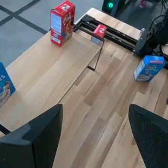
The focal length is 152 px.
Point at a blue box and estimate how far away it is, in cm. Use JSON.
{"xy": [148, 67], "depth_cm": 60.3}
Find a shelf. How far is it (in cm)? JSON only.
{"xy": [50, 70], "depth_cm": 47.3}
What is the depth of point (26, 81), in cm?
44.2
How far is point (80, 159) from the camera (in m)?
0.488
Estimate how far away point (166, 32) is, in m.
0.622
